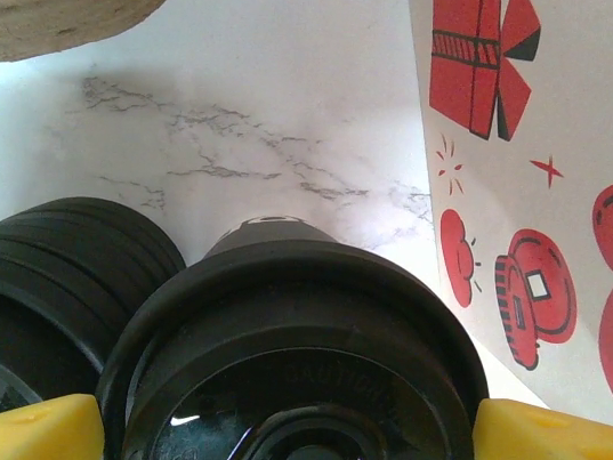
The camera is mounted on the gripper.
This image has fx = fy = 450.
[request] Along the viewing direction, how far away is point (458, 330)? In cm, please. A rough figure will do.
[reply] ~10 centimeters
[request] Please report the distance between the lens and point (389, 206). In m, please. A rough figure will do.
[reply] ~0.20 meters
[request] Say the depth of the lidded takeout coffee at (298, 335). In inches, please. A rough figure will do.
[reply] ~3 inches
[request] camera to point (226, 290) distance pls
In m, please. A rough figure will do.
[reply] ~0.09 meters
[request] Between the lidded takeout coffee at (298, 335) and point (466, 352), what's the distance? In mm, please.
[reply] ~39 millimeters
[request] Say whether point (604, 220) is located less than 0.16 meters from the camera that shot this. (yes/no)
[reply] yes
